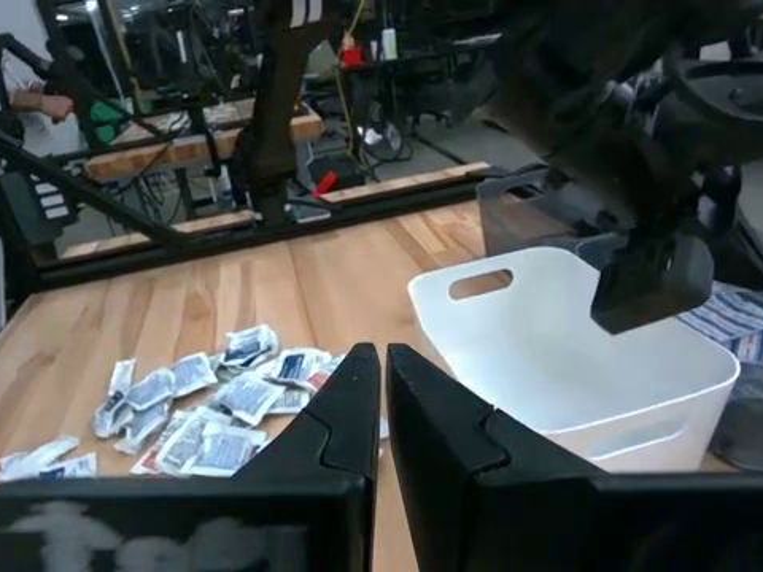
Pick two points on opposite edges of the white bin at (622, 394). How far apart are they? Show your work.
Physical size ~ 20.9 cm
Opposite edges: (437, 270), (708, 439)
Apparent size = sqrt((708 - 437)**2 + (439 - 270)**2) = 319 px
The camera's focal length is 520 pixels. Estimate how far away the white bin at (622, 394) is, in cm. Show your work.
Depth = focal length * physical size / apparent size = 520 * 20.9 / 319 = 34.1 cm
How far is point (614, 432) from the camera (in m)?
0.258
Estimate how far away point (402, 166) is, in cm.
352.9
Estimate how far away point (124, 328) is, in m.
0.596
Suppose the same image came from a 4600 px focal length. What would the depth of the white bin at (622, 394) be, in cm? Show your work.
Depth = focal length * physical size / apparent size = 4600 * 20.9 / 319 = 301.4 cm
